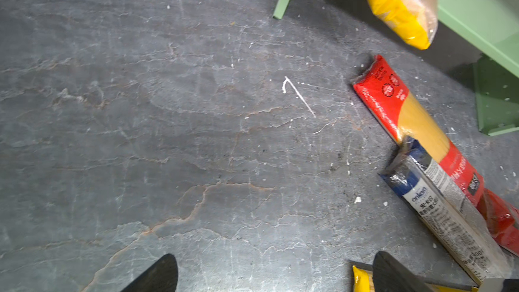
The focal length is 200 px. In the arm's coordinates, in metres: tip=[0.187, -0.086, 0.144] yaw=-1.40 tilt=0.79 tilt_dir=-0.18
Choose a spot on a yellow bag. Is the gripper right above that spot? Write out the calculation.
Yellow bag: at (402, 2)
Where the gripper would land: (231, 235)
Error right in the image ≈ 0.109 m
Error up in the image ≈ 0.178 m
Image right, in the arm's axes = (cos(yaw), sin(yaw)) = (cos(-1.40), sin(-1.40)) = (0.170, -0.985)
Image up, in the arm's axes = (-sin(yaw), cos(yaw)) = (0.985, 0.170)
Move = error right × image right + error up × image up = 0.109 × (0.170, -0.985) + 0.178 × (0.985, 0.170) = (0.194, -0.077) m
Target = tip + move = (0.187, -0.086) + (0.194, -0.077) = (0.381, -0.163) m
Length of the move = √(0.194² + (-0.077)²) = 0.209 m
Lined up (within 0.02 m)? 0.209 ≥ 0.02, so no
